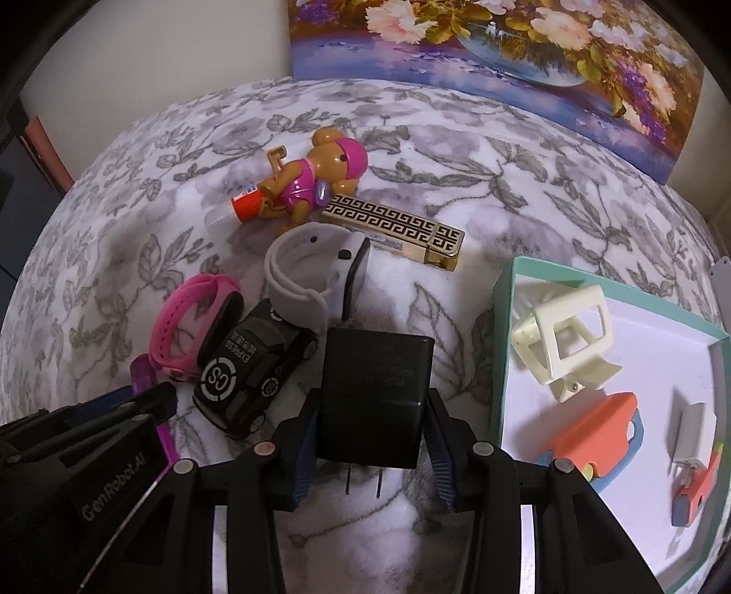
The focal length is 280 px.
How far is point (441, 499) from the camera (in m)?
0.105
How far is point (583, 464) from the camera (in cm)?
8.4
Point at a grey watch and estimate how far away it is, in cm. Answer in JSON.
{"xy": [306, 274], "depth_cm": 14.9}
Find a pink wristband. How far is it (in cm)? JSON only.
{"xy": [192, 315], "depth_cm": 14.4}
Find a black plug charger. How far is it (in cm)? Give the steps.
Position in the image: (375, 379)
Opposite edges: (321, 392), (424, 404)
Size in pixels = sqrt((424 - 321)**2 + (404 - 392)**2) = 104 px
Real size ~ 3.8 cm
Depth = focal length * real size / size in pixels = 280 * 3.8 / 104 = 10.2 cm
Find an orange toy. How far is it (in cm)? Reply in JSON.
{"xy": [599, 425], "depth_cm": 9.0}
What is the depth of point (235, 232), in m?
0.167
